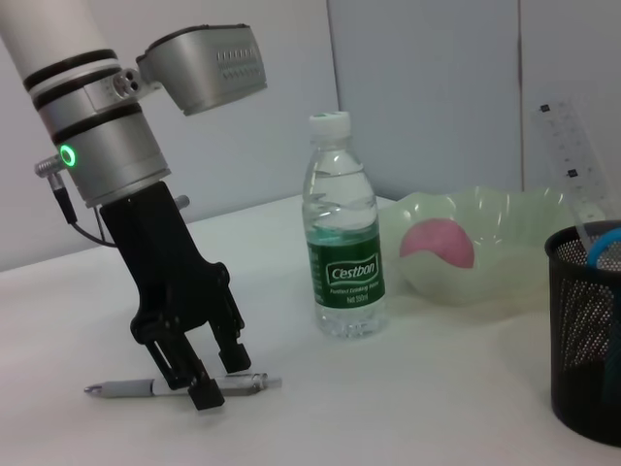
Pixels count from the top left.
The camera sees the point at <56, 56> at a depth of 32.6 centimetres.
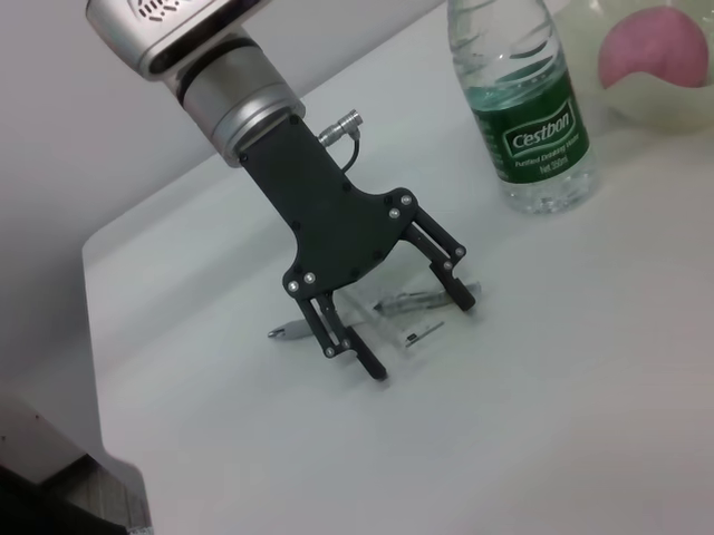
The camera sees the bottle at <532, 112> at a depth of 38.4 centimetres.
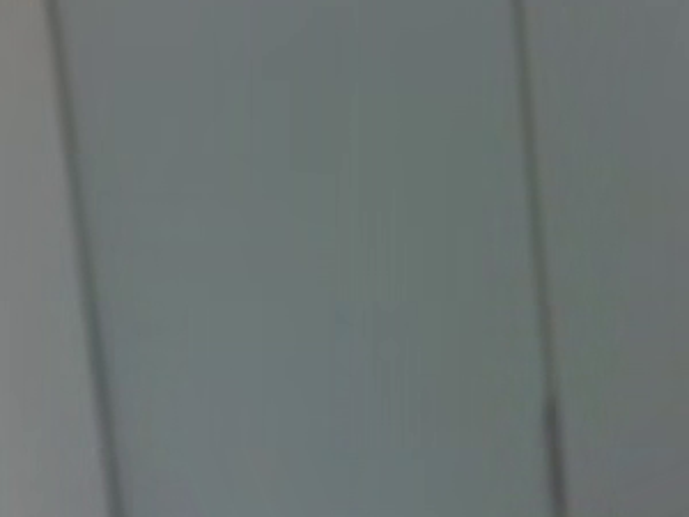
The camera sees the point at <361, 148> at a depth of 61.4 centimetres.
